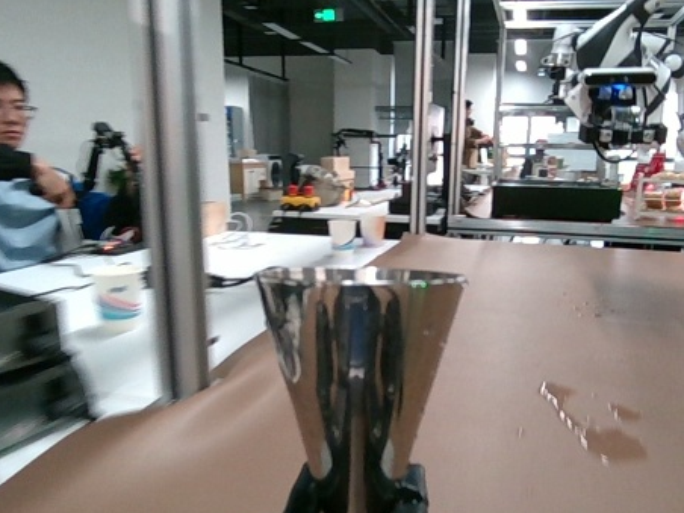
Measured from the camera, the metal cup near (x=357, y=359) is 105 millimeters away.
The range from the camera to the surface at (x=18, y=300) is 544 millimeters.
The camera sees the surface at (x=146, y=70) at a depth of 522 millimeters.
The surface at (x=618, y=320) is at a depth of 871 millimeters.
